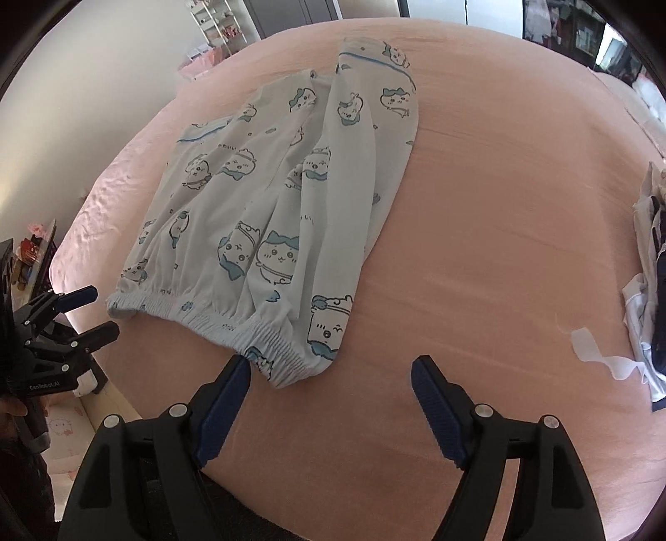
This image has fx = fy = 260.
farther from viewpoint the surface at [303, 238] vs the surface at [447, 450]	surface at [303, 238]
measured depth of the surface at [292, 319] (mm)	163
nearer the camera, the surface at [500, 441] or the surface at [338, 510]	surface at [500, 441]
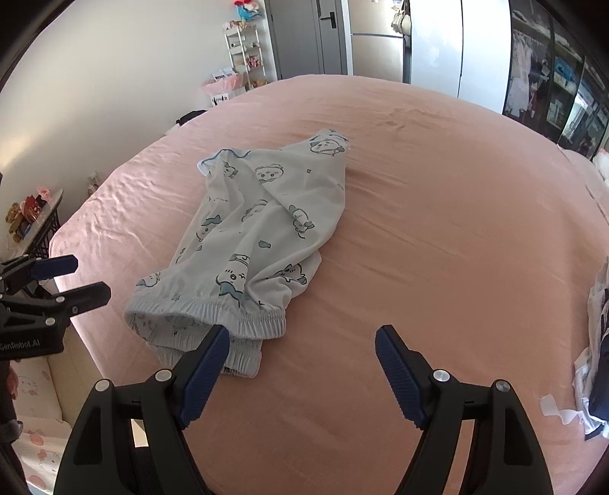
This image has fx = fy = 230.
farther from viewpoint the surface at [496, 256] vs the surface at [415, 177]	surface at [415, 177]
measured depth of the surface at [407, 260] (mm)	236
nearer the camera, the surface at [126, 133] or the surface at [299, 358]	surface at [299, 358]
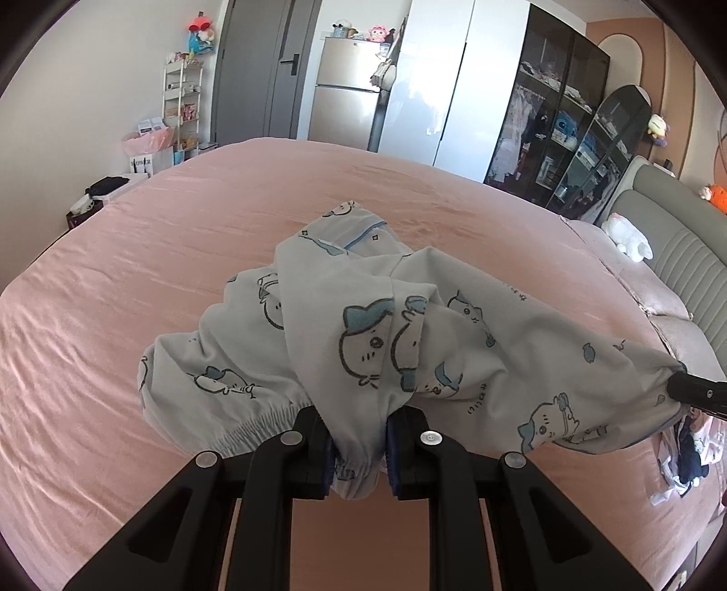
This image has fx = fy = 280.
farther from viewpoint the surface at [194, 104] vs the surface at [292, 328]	surface at [194, 104]
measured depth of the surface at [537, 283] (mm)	455
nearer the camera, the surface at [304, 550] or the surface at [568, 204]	surface at [304, 550]
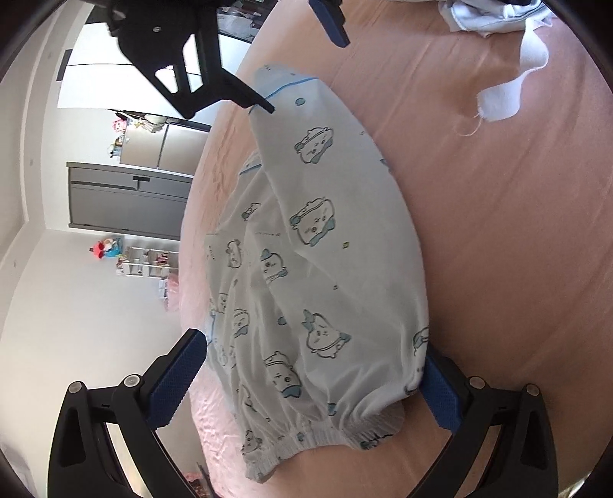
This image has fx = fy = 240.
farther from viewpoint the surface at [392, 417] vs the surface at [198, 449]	surface at [198, 449]
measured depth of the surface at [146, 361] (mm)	1651
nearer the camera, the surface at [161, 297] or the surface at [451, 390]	surface at [451, 390]
